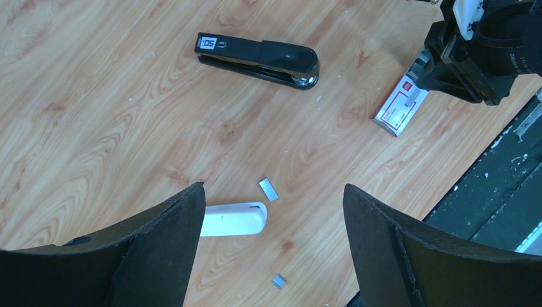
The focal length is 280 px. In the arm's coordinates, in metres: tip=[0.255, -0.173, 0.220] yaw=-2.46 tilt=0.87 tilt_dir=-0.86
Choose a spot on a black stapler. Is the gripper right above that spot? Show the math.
Black stapler: at (283, 63)
Spot straight below the gripper: (277, 165)
Offset right in the image: about 0.005 m
Offset up in the image: about 0.111 m
Image right, in the arm's axes = (cos(yaw), sin(yaw)) = (cos(-2.46), sin(-2.46)) = (-0.777, -0.630)
Image up, in the arm's axes = (-sin(yaw), cos(yaw)) = (0.630, -0.777)
Move = offset right * image right + offset up * image up = 0.005 * (-0.777, -0.630) + 0.111 * (0.630, -0.777) = (0.066, -0.089) m
Goal = tip + move = (0.255, -0.173) + (0.066, -0.089) = (0.321, -0.262) m
Distance to move = sqrt(0.066^2 + (-0.089)^2) = 0.111 m
Lined up (within 0.02 m)? 0.111 >= 0.02, so no
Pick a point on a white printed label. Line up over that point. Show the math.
White printed label: at (208, 44)
Spot straight below the gripper: (277, 165)
Offset right in the image: about -0.081 m
Offset up in the image: about 0.139 m
Image right, in the arm's axes = (cos(yaw), sin(yaw)) = (cos(-2.46), sin(-2.46)) = (-0.777, -0.630)
Image up, in the arm's axes = (-sin(yaw), cos(yaw)) = (0.630, -0.777)
Move = offset right * image right + offset up * image up = -0.081 * (-0.777, -0.630) + 0.139 * (0.630, -0.777) = (0.151, -0.057) m
Goal = tip + move = (0.255, -0.173) + (0.151, -0.057) = (0.406, -0.230) m
Distance to move = sqrt(0.151^2 + (-0.057)^2) = 0.161 m
Already lined up (within 0.02 m)? 0.161 >= 0.02, so no
